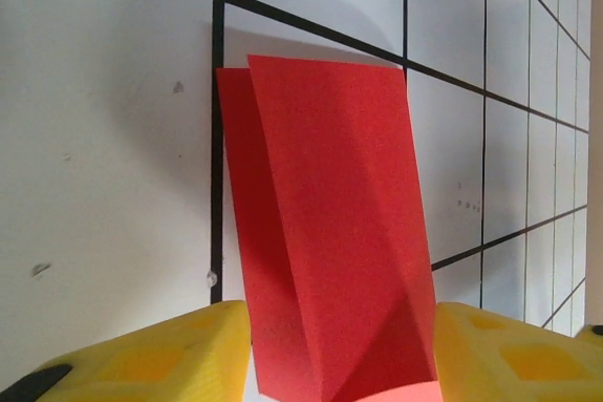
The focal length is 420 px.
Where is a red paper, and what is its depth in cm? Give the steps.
Location: (325, 184)
Endpoints: (307, 61), (354, 401)
Size in the image = √((354 − 307)² + (401 − 61)²) = 343 px
Real size ≈ 10.0 cm
Distance from the camera = focal length × real size ÷ size in the image = 420 × 10.0 ÷ 343 = 12.2 cm
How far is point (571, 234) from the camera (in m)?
0.486
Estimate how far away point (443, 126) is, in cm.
22.0
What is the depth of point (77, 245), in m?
0.088
